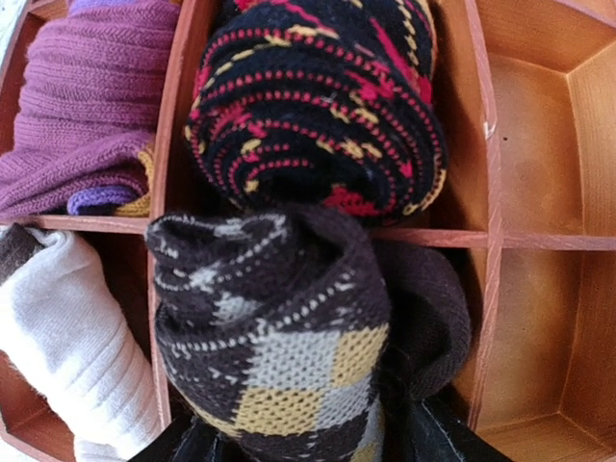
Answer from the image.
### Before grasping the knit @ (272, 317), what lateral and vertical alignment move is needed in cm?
left: 0.7 centimeters / up: 5.5 centimeters

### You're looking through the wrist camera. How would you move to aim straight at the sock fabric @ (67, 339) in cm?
left: 7.4 centimeters / up: 2.5 centimeters

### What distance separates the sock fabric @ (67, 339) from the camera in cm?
about 7.6 centimeters

